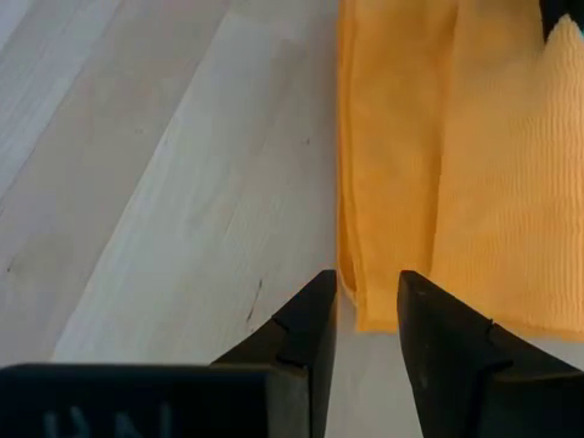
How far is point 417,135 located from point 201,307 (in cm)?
14.9

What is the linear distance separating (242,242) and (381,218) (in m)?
0.075

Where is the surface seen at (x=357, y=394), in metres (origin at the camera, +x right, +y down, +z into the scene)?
(0.034, 0.091, 0.201)

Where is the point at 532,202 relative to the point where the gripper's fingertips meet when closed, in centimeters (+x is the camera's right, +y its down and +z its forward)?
(8.4, -2.7, 5.4)

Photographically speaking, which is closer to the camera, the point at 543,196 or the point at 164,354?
the point at 543,196

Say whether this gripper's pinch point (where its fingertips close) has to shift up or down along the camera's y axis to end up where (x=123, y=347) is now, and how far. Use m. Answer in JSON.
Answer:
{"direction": "down", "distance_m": 0.039}

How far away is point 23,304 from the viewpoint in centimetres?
18.5

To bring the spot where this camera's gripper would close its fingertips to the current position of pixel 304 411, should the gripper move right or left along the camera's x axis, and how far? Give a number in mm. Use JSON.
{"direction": "left", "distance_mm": 19}

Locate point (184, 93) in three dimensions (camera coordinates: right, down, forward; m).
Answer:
(-0.056, -0.066, 0.213)

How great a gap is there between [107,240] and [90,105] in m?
0.068

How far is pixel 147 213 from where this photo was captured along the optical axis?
0.656 ft

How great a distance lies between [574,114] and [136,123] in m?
0.204

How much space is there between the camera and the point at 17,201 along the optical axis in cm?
19.2

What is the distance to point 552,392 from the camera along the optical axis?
1.56 inches

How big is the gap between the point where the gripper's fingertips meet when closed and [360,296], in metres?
0.099

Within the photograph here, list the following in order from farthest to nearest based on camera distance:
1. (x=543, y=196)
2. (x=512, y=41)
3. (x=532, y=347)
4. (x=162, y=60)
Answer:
(x=162, y=60) > (x=512, y=41) > (x=543, y=196) > (x=532, y=347)

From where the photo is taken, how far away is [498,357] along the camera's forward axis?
0.058 m

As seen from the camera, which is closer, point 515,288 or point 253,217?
point 515,288

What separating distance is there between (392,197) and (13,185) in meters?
0.183

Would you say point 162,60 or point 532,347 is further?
point 162,60

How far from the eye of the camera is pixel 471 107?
20.0 centimetres

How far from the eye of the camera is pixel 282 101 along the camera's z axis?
0.221 m

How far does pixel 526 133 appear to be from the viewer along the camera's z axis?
169 mm

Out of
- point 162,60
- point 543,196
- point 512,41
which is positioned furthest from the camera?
point 162,60

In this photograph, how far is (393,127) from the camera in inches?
8.67

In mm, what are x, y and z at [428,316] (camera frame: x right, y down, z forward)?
(27, 19, 76)

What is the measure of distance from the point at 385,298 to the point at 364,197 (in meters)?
0.055
